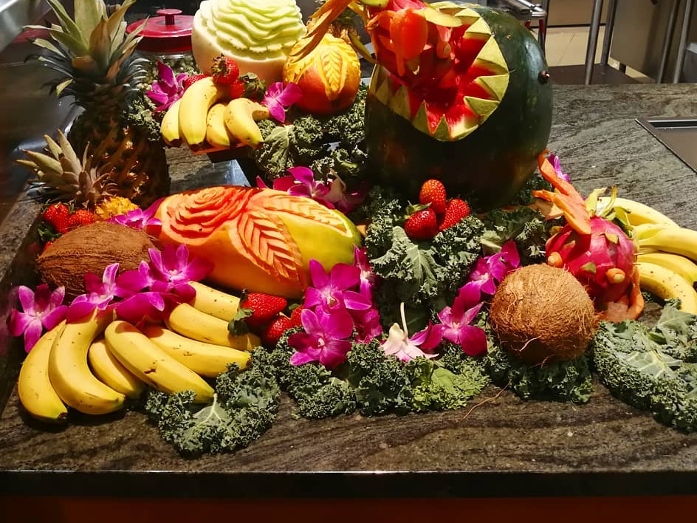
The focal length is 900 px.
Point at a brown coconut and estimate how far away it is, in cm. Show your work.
Location: (91, 253)
Edge pixels: (38, 271), (149, 237)
Size in the image = √((149 - 38)² + (271 - 237)²) = 116 px
True size ≈ 13.7 cm
Depth = focal length · true size / size in the image = 900 · 13.7 / 116 = 106.3 cm
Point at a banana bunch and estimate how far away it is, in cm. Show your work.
Location: (132, 357)
Edge pixels: (18, 388), (255, 335)
Size in the image = √((255 - 18)² + (388 - 335)²) = 243 px
True size ≈ 26.6 cm
Depth = focal length · true size / size in the image = 900 · 26.6 / 243 = 98.5 cm
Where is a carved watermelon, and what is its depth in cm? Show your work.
Location: (462, 111)
Edge pixels: (389, 184), (534, 40)
Size in the image = √((534 - 389)² + (184 - 40)²) = 204 px
True size ≈ 24.7 cm
Depth = focal length · true size / size in the image = 900 · 24.7 / 204 = 109.0 cm
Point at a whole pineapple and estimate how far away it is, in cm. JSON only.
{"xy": [103, 90], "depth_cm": 118.9}
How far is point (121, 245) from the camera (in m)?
1.065
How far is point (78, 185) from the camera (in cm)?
115.8
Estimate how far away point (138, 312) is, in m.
1.009
